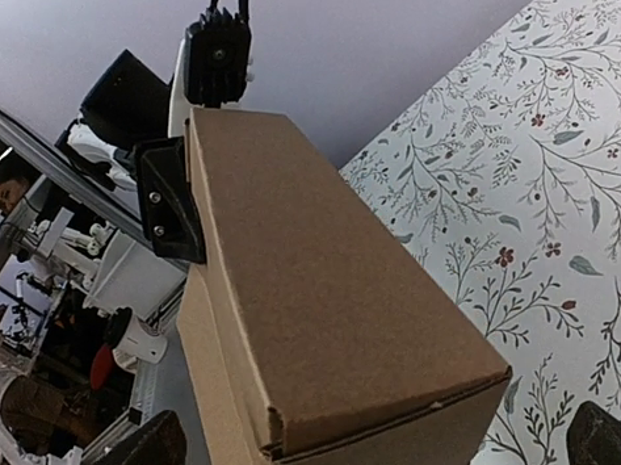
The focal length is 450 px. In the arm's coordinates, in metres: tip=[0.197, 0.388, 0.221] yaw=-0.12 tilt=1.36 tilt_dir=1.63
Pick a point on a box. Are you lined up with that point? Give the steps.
Box: at (349, 390)
Going straight down, the gripper lands at: (376, 438)
Gap right in the picture ≈ 0.014 m (measured parallel to the ground, though from here the point appears left of the landing spot)
Gap up in the picture ≈ -0.001 m
Picture right, in the arm's axes = (cos(yaw), sin(yaw)) = (cos(-0.12), sin(-0.12)) = (0.993, -0.120)
Picture up, in the arm's axes = (-sin(yaw), cos(yaw)) = (0.120, 0.993)
Move = gap right × picture right + gap up × picture up = 0.014 × (0.993, -0.120) + (-0.001) × (0.120, 0.993) = (0.014, -0.003) m
New position = tip + move = (0.197, 0.388) + (0.014, -0.003) = (0.211, 0.385) m
Length of the move = √(0.014² + (-0.003)²) = 0.014 m
Lined up (within 0.02 m)? 0.014 < 0.02, so yes
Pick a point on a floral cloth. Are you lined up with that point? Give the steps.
Floral cloth: at (586, 183)
Going straight down, the gripper lands at: (376, 438)
Gap right in the picture ≈ 0.067 m
Gap up in the picture ≈ 0.246 m
Picture right, in the arm's axes = (cos(yaw), sin(yaw)) = (cos(-0.12), sin(-0.12)) = (0.993, -0.120)
Picture up, in the arm's axes = (-sin(yaw), cos(yaw)) = (0.120, 0.993)
Move = gap right × picture right + gap up × picture up = 0.067 × (0.993, -0.120) + 0.246 × (0.120, 0.993) = (0.096, 0.236) m
New position = tip + move = (0.197, 0.388) + (0.096, 0.236) = (0.293, 0.624) m
Length of the move = √(0.096² + 0.236²) = 0.255 m
Lined up (within 0.02 m)? 0.255 ≥ 0.02, so no
